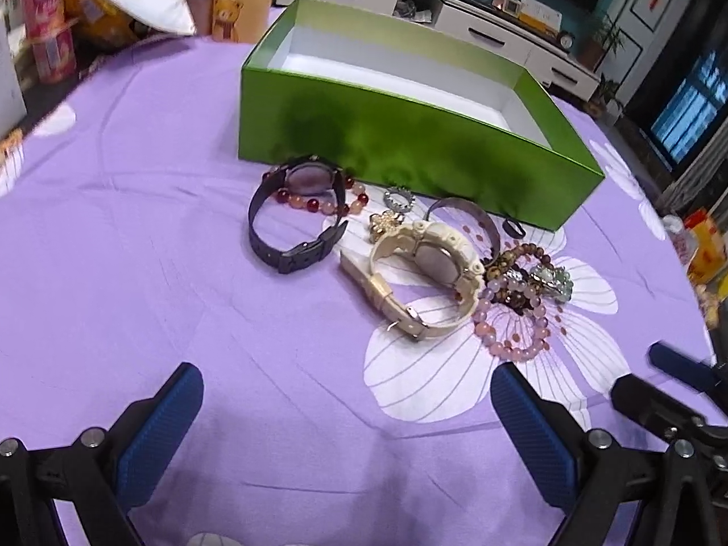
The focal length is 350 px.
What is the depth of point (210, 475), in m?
0.12
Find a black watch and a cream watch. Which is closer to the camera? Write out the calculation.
Black watch: pixel (309, 174), depth ≈ 21.0 cm
Cream watch: pixel (438, 249), depth ≈ 18.2 cm
Comparison: 18.2 < 21.0
Closer to the camera: cream watch
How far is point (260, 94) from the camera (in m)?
0.19
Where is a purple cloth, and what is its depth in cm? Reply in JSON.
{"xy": [346, 490], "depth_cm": 13.4}
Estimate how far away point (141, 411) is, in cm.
7.5
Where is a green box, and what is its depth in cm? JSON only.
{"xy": [378, 95], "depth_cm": 18.5}
